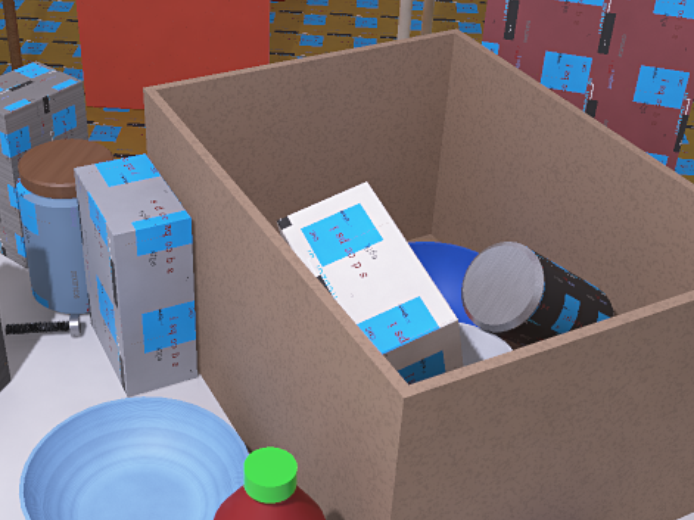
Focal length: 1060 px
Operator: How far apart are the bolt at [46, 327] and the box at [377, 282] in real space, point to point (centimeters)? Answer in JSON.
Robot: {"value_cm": 38.3}
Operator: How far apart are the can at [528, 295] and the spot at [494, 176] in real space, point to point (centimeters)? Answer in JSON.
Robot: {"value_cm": 24.3}
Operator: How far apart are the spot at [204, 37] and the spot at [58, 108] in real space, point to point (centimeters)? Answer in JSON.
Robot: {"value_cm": 161.0}
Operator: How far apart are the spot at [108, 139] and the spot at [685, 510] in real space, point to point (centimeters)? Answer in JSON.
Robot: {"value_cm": 195.5}
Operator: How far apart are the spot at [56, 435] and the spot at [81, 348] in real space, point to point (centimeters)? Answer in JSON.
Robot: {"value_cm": 14.7}
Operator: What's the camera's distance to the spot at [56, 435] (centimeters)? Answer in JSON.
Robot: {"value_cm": 77.4}
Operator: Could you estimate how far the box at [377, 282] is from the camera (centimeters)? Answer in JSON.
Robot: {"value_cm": 65.6}
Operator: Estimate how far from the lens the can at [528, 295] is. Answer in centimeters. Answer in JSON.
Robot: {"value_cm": 73.5}
